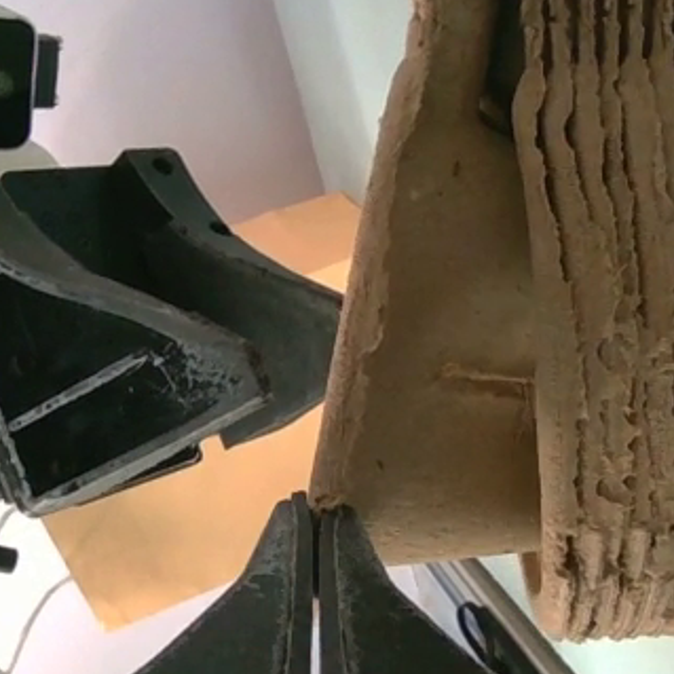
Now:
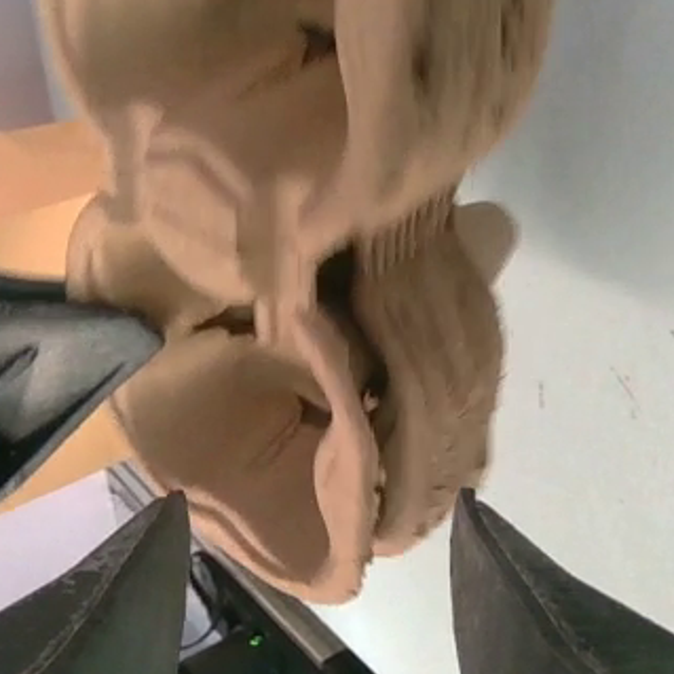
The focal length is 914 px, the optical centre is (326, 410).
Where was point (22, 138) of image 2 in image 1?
[288, 214]
